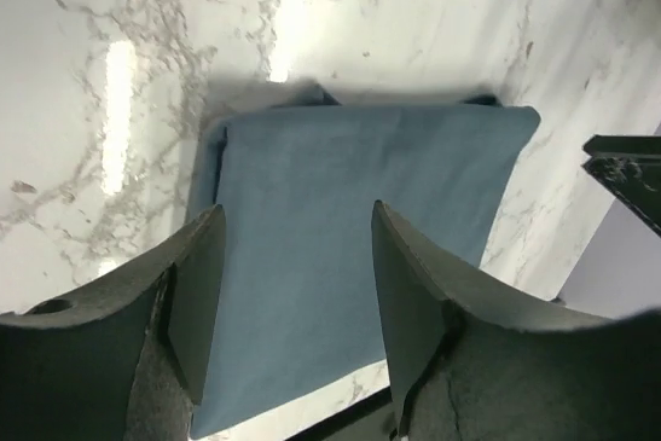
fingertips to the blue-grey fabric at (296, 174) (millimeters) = 85
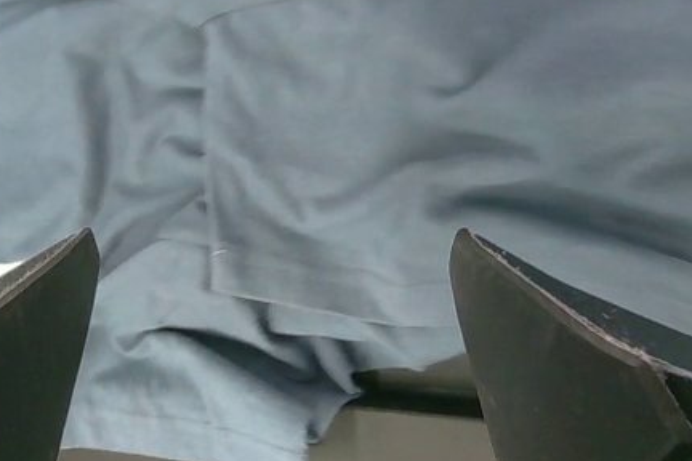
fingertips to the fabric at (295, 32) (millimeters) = 118
